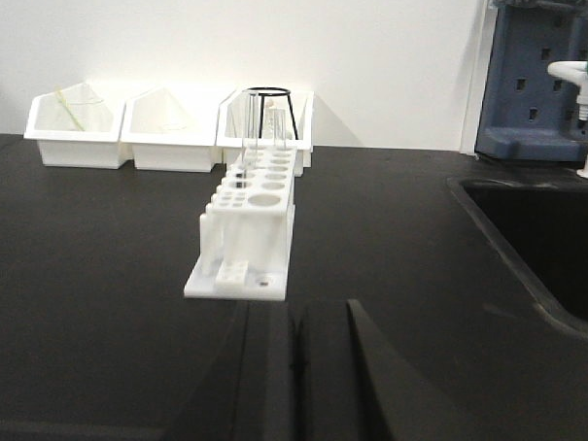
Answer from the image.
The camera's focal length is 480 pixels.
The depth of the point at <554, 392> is 36.6 cm.
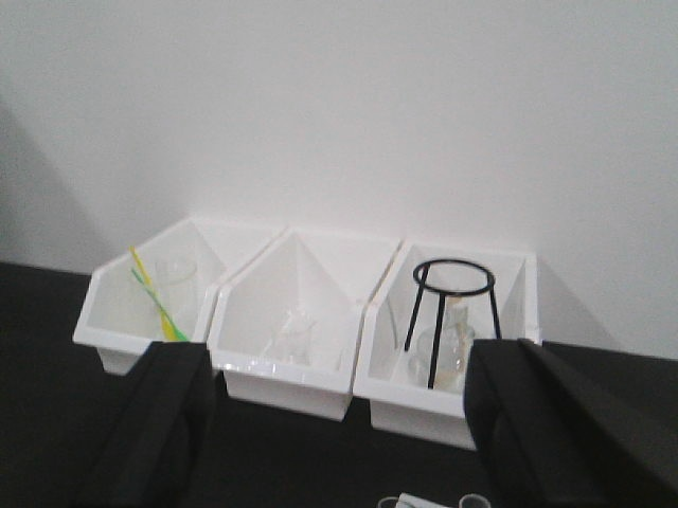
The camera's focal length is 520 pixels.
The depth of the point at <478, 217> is 63.0 cm.
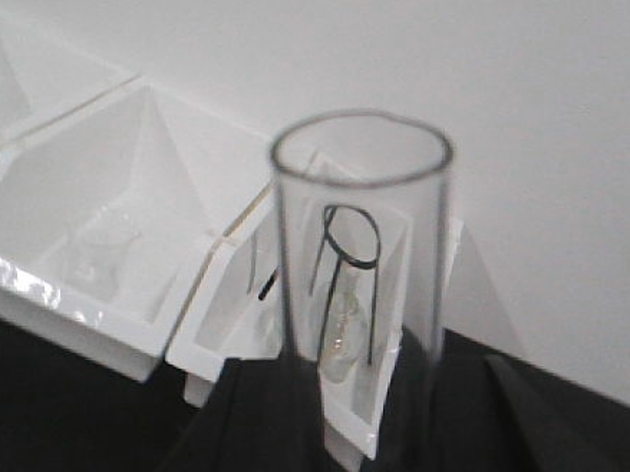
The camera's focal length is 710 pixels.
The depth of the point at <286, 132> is 61.8 cm.
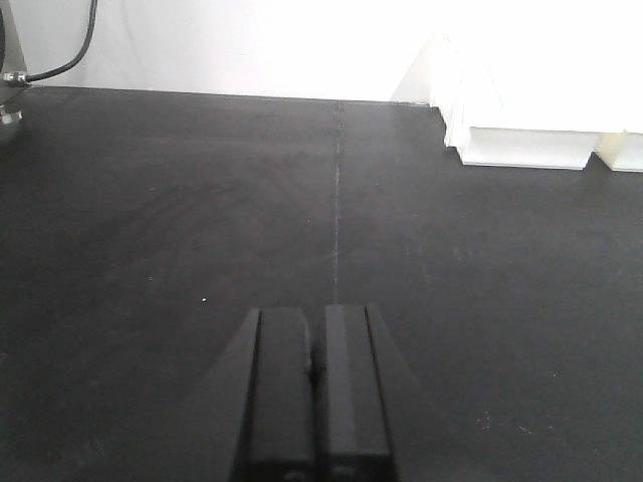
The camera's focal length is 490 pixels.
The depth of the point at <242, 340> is 9.9 cm.
